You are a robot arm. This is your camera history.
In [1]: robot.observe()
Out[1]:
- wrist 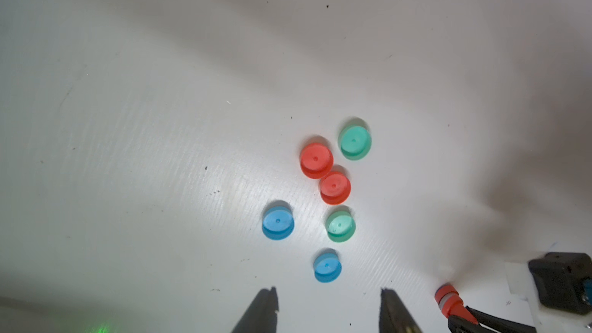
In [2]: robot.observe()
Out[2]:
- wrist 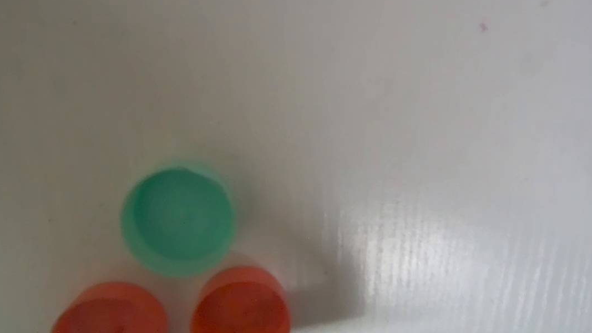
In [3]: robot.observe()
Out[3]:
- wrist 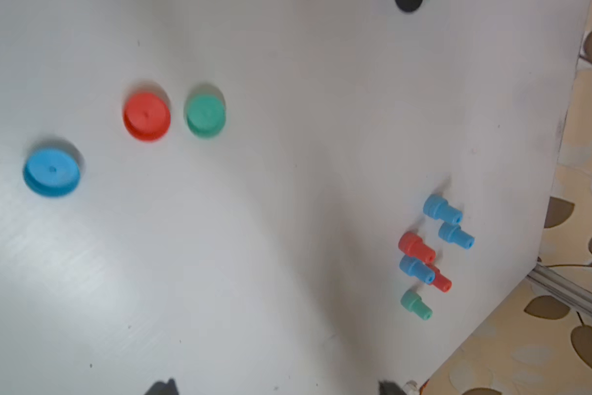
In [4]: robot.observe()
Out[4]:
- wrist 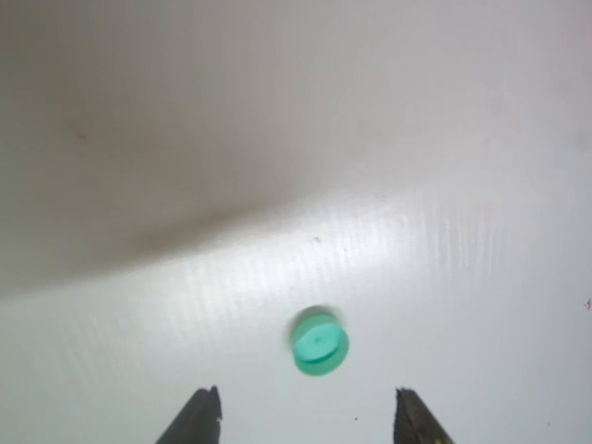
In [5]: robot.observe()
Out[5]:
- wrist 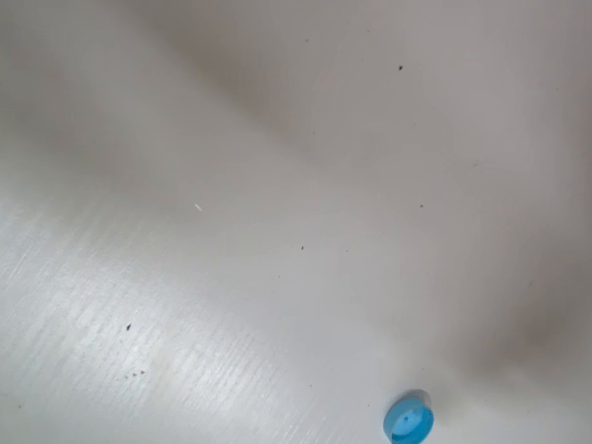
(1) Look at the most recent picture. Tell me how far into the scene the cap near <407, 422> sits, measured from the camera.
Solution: Looks like 22.5 centimetres.
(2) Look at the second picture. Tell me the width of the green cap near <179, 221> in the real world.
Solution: Close to 2.9 centimetres.
